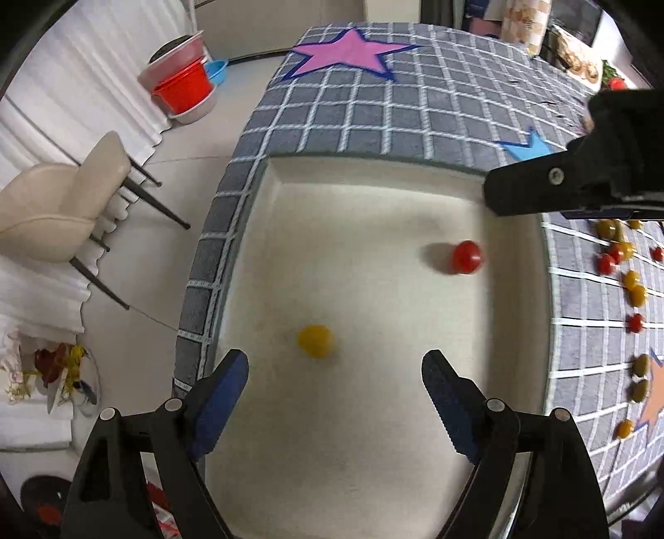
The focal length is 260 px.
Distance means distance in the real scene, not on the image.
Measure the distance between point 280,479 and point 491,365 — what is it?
16.5 centimetres

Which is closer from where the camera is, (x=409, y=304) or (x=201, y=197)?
(x=409, y=304)

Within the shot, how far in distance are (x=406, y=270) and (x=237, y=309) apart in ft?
0.385

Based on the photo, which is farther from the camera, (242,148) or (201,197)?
(201,197)

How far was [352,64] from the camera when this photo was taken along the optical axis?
0.250 m

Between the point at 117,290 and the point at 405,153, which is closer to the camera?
the point at 405,153

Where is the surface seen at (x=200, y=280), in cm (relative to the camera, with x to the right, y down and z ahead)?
(-10.8, -0.1, 18.7)

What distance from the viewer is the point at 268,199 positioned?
19.2 cm

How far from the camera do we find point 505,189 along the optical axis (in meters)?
0.073

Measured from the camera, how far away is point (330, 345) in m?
0.159

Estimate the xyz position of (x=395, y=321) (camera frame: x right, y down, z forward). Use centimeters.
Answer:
(3.9, 2.5, 15.9)

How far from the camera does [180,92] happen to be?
868mm

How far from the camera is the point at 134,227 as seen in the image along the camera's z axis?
93.2 cm

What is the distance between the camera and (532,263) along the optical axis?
0.458 ft

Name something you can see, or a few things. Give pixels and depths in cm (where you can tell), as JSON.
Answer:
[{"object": "red cherry tomato", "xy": [466, 257], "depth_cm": 14.7}, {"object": "yellow cherry tomato", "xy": [315, 340], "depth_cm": 15.3}, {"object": "red bucket", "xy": [182, 89], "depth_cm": 86.0}, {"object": "cream tray", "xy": [373, 195], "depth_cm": 18.7}, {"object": "cloth", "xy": [414, 99], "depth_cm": 21.7}, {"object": "pink star", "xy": [348, 52]}]

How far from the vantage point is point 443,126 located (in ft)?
0.664

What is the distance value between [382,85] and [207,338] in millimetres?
316

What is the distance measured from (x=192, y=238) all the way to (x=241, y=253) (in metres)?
0.853
